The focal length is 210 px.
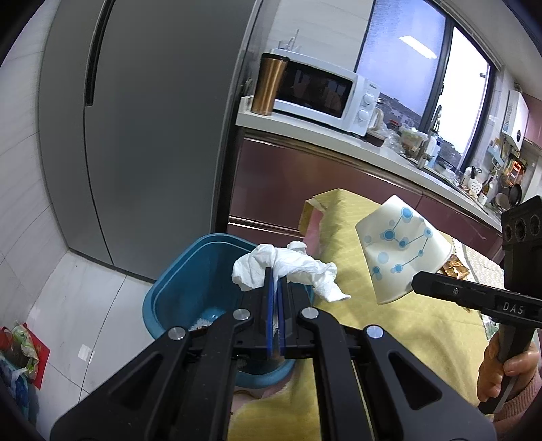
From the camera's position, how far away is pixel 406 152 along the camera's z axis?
1.05 meters

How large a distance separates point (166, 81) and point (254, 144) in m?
0.33

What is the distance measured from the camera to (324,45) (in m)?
0.81

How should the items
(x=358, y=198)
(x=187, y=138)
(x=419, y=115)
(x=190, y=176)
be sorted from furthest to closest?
1. (x=419, y=115)
2. (x=190, y=176)
3. (x=187, y=138)
4. (x=358, y=198)

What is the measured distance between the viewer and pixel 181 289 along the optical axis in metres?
0.28

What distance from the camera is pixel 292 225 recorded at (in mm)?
786

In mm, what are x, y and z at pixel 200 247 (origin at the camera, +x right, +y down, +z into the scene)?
(-113, 43, 308)

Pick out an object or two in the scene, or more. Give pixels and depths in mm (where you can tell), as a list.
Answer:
- grey fridge (143, 136): 487 mm
- yellow tablecloth (405, 326): 194 mm
- microwave (322, 95): 691 mm
- brown wrapper (455, 267)
- copper tumbler (269, 84): 542 mm
- paper cup (398, 251): 157 mm

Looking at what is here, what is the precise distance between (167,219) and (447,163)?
1882mm

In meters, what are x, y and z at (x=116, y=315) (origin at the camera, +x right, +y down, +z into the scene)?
(-0.734, 0.453, 0.696)

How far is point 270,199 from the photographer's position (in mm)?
725

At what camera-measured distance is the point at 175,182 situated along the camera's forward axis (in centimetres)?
57.8

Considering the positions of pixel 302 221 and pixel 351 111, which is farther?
pixel 351 111

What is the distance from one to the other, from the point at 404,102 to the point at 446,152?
69.7cm

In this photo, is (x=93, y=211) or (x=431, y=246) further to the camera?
(x=93, y=211)

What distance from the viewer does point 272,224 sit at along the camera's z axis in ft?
2.58

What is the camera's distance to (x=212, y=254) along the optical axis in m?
0.33

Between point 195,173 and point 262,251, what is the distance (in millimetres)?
504
